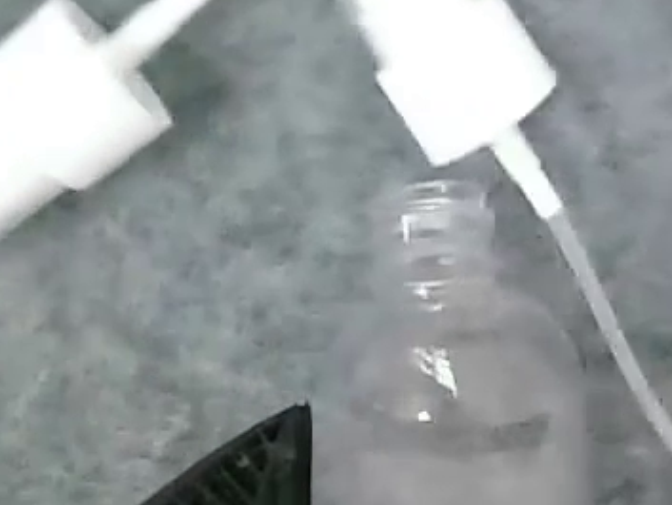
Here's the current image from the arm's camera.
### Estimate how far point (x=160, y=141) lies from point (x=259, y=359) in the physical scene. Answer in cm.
4.1

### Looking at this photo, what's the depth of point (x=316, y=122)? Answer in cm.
14.5

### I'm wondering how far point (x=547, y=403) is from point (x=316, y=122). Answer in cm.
6.7

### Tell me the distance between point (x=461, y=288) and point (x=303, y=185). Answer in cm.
3.4

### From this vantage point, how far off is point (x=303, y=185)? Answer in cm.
14.8

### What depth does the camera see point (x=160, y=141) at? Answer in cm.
14.5

